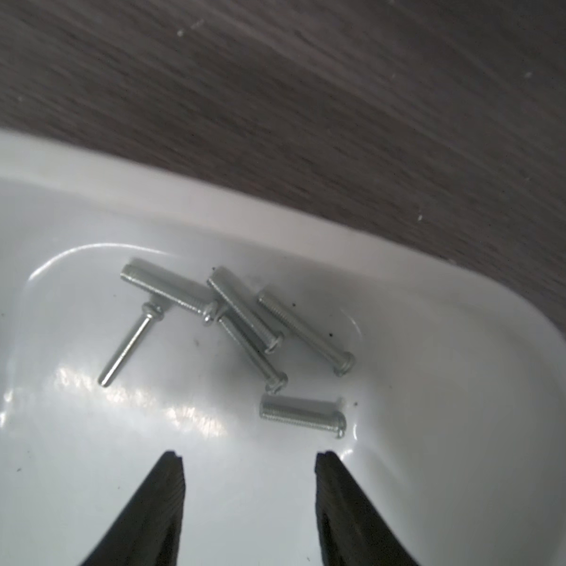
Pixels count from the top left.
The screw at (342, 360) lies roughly 49 mm from the fingertips.
